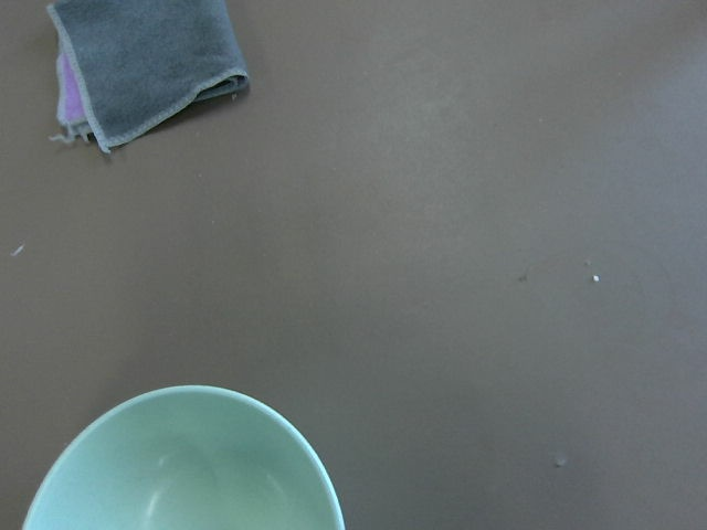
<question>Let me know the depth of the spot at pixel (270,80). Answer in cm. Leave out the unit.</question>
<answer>34.3</answer>
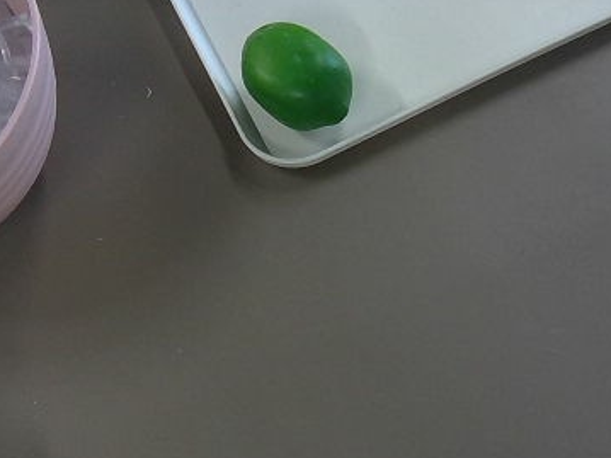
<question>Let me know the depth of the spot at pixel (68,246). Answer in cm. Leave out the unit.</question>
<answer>45.0</answer>
